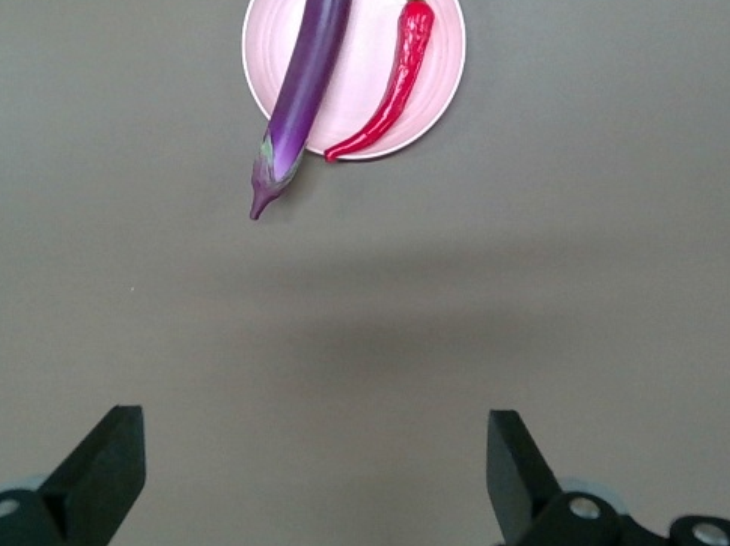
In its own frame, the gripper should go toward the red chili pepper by 62 millimeters right and 185 millimeters up.
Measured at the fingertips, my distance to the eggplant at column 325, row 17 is 393 millimeters.
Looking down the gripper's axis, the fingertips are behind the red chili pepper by 351 millimeters.
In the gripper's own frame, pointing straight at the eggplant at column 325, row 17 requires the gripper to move up.
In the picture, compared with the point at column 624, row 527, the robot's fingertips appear higher.
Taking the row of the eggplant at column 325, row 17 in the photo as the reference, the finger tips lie below it.
